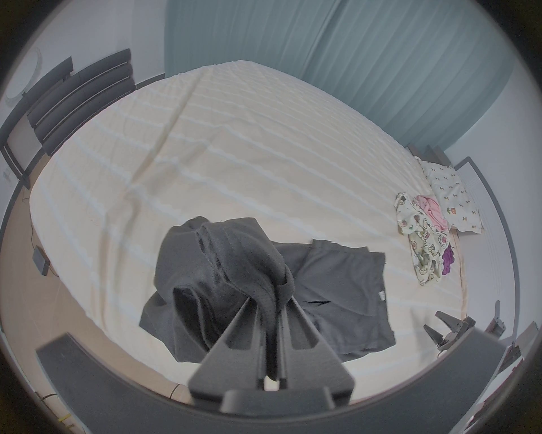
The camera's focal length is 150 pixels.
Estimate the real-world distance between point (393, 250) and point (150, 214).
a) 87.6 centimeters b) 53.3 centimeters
b
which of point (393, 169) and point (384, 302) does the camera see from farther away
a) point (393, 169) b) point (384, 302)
a
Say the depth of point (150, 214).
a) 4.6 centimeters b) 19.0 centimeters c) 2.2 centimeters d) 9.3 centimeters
b
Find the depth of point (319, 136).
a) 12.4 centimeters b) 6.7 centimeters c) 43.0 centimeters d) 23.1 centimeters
c
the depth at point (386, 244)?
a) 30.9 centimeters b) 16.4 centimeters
a
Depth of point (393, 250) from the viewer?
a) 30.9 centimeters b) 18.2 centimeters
a
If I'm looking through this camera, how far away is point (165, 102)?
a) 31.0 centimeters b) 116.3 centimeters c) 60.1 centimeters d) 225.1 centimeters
a
